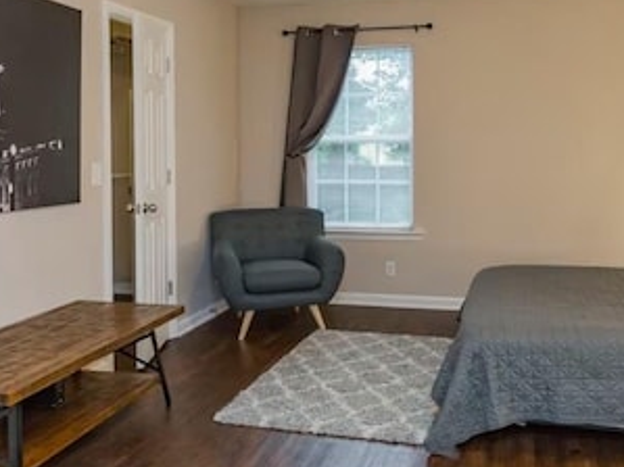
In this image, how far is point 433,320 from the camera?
16.8 feet

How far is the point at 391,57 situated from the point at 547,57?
1.21 m

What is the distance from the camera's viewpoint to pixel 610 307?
125 inches

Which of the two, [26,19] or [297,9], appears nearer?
[26,19]

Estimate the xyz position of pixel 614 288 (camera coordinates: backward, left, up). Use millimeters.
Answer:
(-3529, -1558, -283)

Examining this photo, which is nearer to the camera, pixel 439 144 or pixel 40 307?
pixel 40 307

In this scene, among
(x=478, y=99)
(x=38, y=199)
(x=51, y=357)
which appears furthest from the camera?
(x=478, y=99)

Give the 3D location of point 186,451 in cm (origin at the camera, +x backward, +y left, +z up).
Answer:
(-317, 52, -91)

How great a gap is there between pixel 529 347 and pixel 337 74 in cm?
307

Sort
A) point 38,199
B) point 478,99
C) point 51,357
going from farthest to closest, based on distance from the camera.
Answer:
point 478,99
point 38,199
point 51,357

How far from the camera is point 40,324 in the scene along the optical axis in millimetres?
3373

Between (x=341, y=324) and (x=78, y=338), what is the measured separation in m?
2.28

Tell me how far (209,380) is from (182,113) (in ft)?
6.06

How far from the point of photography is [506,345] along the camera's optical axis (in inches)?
115

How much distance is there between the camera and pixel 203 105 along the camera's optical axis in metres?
5.15

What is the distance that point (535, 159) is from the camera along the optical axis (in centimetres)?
510

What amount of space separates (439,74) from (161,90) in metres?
2.06

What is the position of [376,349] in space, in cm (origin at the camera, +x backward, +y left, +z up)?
(-439, -41, -70)

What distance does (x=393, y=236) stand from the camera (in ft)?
18.0

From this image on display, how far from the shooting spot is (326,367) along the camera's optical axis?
161 inches

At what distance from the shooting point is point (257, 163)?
5.77 m

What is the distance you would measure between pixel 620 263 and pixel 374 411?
101 inches
